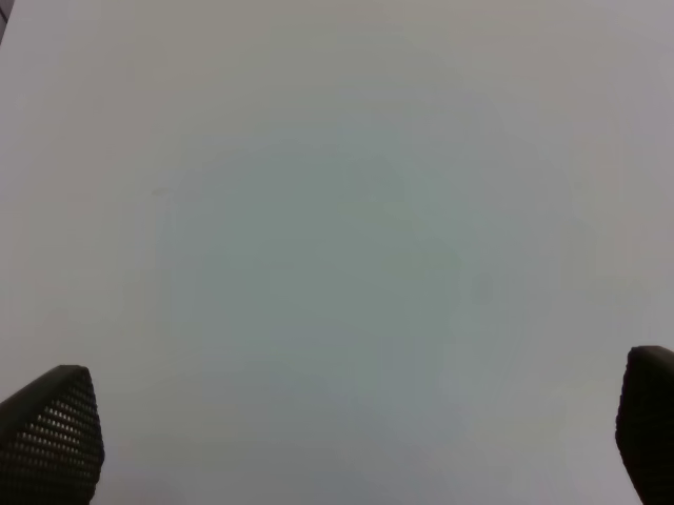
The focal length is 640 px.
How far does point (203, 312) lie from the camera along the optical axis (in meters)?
0.405

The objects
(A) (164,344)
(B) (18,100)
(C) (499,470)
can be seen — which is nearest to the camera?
(C) (499,470)

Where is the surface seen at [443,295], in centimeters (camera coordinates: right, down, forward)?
(6.5, 2.6, 40.4)

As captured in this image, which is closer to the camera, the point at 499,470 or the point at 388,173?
the point at 499,470

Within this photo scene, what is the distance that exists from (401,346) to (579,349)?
0.104 m

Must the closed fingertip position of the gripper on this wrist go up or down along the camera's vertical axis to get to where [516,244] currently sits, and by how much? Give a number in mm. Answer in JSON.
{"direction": "up", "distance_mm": 34}

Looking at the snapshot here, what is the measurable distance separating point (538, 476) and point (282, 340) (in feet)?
0.532

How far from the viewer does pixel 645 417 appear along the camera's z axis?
4.38 inches

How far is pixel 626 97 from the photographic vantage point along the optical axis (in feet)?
1.594

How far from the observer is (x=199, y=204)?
450 millimetres

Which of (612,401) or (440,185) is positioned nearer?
(612,401)

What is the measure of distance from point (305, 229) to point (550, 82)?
227 millimetres

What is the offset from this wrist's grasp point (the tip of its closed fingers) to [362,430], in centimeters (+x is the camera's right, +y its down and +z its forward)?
(0.9, 7.2, 24.1)

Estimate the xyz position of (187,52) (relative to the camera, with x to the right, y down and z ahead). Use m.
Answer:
(-0.126, -0.166, 0.534)

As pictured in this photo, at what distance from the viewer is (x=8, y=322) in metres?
0.407

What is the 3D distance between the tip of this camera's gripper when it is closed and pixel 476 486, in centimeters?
25.3

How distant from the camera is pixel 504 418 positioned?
0.362 m

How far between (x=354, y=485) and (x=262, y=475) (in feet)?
0.164

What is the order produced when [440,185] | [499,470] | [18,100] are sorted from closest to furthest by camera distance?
[499,470]
[440,185]
[18,100]

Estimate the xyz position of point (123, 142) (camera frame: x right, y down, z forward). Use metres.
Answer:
(-0.162, -0.083, 0.483)

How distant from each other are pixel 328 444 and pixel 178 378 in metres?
0.098

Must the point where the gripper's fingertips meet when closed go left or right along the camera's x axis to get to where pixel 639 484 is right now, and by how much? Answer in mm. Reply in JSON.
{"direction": "right", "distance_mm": 49}

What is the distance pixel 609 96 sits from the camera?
48.7 centimetres

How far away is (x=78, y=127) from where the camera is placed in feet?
1.618

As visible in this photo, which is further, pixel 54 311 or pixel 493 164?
pixel 493 164

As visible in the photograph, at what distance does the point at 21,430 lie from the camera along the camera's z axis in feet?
0.309

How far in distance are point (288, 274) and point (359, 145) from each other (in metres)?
0.118
